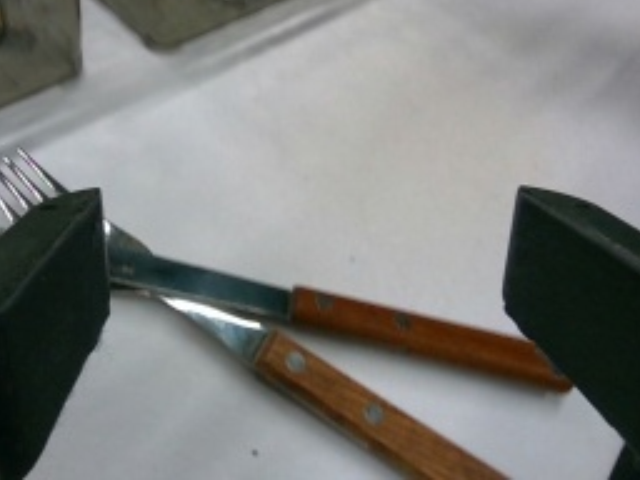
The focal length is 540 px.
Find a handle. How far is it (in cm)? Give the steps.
Position in the image: (396, 436)
Opposite edges: (362, 441), (386, 403)
Apparent span = √((386 - 362)² + (441 - 403)²) = 45 px
Actual span ≈ 1.3 cm
Depth = focal length × actual span / apparent span = 540 × 1.3 / 45 = 15.6 cm
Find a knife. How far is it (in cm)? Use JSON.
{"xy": [488, 351], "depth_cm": 18.0}
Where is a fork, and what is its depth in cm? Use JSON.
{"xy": [293, 371], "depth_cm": 16.0}
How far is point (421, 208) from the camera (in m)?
0.23
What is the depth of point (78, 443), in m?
0.15
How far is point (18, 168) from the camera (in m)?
0.20
